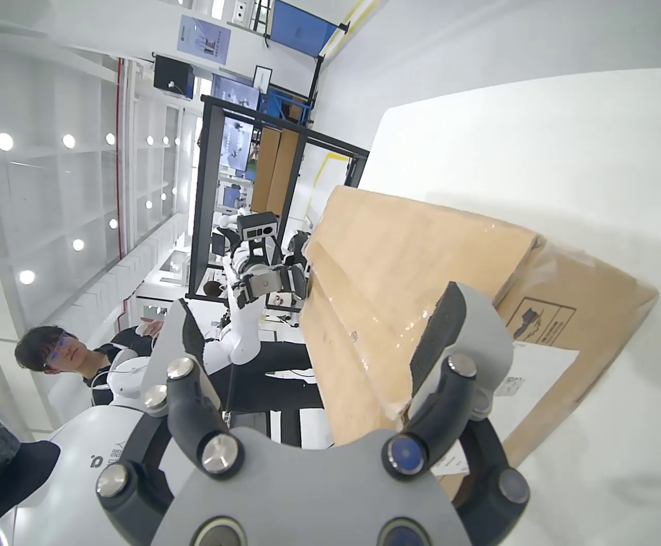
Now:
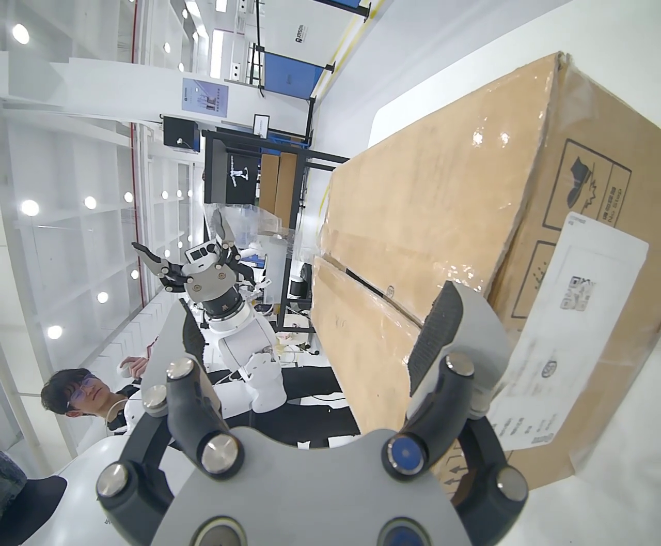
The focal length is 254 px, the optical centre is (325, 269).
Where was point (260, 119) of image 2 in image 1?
[262, 71]
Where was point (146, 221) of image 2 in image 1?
[128, 167]
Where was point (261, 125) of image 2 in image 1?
[262, 79]
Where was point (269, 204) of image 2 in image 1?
[265, 182]
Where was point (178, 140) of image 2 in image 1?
[170, 84]
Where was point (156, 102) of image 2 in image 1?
[150, 38]
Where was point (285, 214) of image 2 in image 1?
[280, 196]
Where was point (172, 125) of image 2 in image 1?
[165, 66]
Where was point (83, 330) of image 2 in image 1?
[58, 275]
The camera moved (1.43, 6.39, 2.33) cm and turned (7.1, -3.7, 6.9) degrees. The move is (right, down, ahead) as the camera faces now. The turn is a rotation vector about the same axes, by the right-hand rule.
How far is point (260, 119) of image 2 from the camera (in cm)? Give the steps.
In image 1: (262, 71)
Lens distortion: too large to triangulate
Depth by eye ≈ 330.7 cm
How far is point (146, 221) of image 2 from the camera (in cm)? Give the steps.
In image 1: (128, 167)
Lens distortion: too large to triangulate
Depth by eye ≈ 474.4 cm
